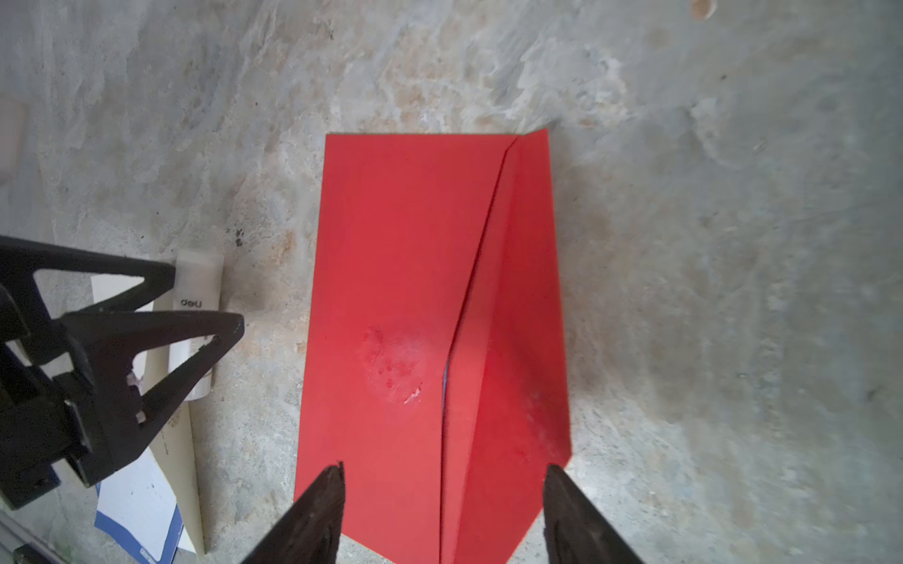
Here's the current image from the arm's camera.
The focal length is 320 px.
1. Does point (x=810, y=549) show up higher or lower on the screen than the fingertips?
Lower
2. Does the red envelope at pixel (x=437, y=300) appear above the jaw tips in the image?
Yes
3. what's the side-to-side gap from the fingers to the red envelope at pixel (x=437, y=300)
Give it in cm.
0.3cm to the right
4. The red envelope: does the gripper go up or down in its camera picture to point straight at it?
Up
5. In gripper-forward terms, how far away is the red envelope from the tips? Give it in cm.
8.4cm
